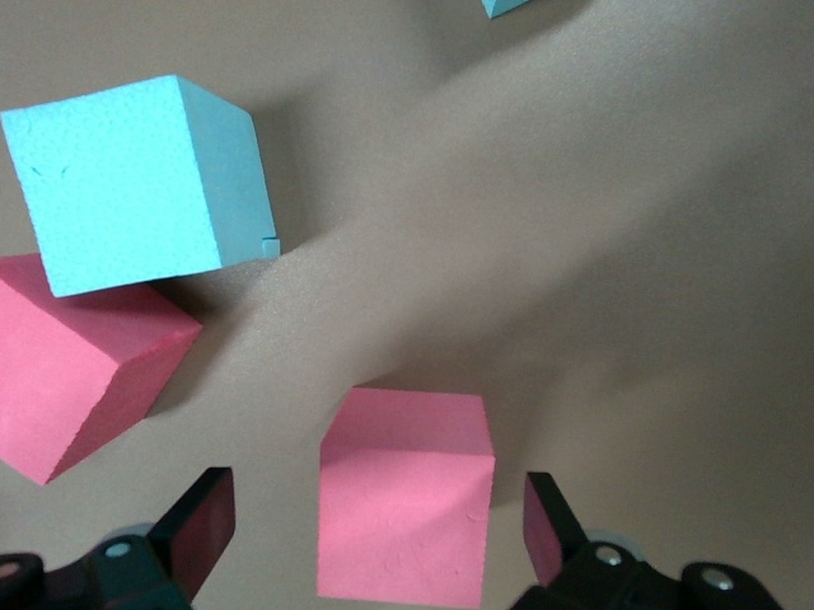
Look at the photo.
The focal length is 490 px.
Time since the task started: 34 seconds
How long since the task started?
The task started 34 seconds ago.
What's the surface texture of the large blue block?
Slightly speckled, like foam
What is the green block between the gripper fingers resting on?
That block is pink, not green; it's on a plain greyish-beige surface.
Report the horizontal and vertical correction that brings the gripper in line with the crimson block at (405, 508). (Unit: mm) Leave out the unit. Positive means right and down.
[8, 7]
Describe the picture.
Pink and light blue foam-like blocks lie on a greyish-beige surface, with two black gripper fingers reaching in from the bottom edge.
